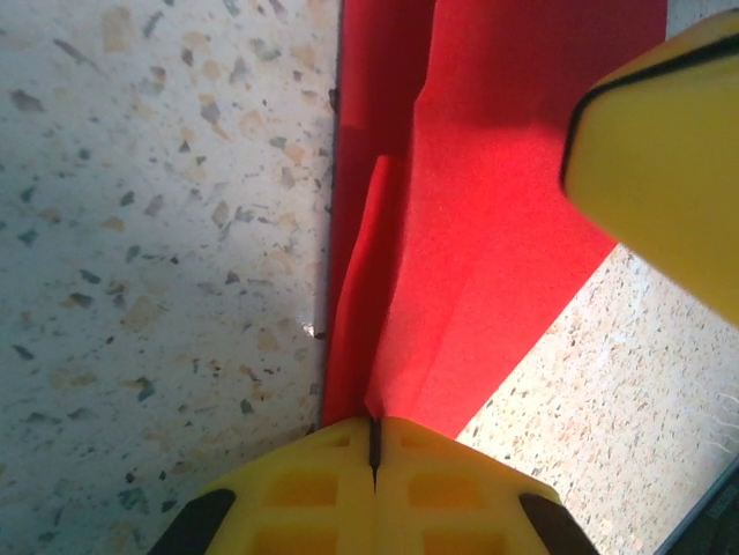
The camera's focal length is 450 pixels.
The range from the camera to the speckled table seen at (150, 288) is 0.06 metres.
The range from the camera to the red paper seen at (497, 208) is 0.10 metres.
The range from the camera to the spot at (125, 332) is 0.06 metres.
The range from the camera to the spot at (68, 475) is 0.06 metres.
